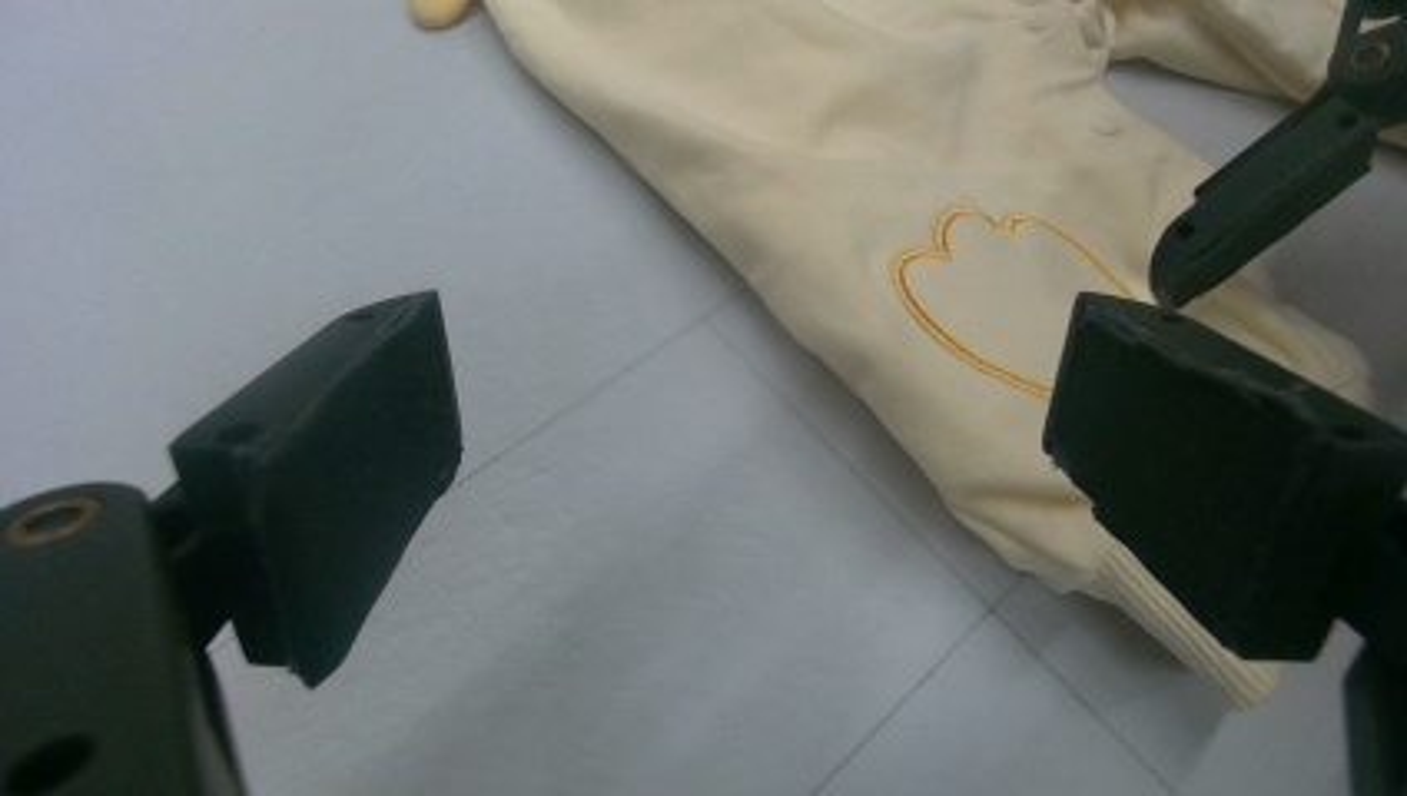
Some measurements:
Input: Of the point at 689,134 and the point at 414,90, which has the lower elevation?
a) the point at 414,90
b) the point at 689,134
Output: a
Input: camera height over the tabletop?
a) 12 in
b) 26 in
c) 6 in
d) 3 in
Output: c
